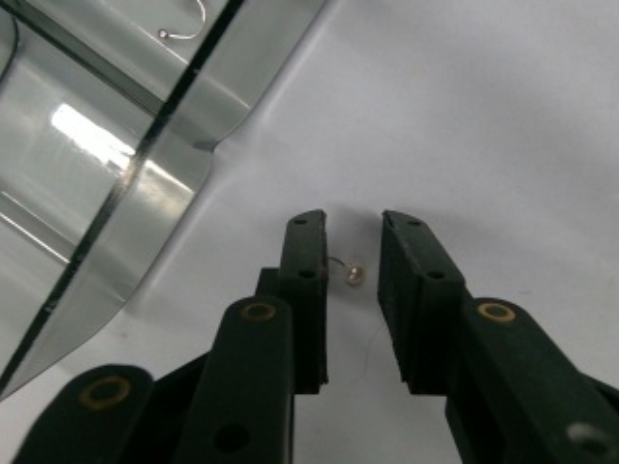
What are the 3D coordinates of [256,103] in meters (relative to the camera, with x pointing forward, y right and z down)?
(0.108, -0.013, -0.033)

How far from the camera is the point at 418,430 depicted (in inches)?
4.66

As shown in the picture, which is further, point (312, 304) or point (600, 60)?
point (600, 60)

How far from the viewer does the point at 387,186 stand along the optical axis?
0.355 ft

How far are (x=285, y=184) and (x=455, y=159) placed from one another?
4.4 cm

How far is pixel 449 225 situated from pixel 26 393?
0.441 feet

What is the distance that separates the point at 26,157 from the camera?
0.116 metres

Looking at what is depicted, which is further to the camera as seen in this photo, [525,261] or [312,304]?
[525,261]

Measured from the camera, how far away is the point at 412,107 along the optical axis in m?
0.104

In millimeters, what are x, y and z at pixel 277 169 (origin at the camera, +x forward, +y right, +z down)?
(110, -8, -16)

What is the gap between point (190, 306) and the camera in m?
0.119

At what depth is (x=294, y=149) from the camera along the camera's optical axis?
0.109 metres

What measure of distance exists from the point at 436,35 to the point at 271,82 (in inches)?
1.65

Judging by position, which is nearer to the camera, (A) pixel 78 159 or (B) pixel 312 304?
(B) pixel 312 304

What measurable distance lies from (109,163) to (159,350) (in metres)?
0.055

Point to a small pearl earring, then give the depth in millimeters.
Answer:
(351, 277), 113 millimeters

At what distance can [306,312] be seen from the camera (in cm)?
7.1

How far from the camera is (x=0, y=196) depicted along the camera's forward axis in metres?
0.118
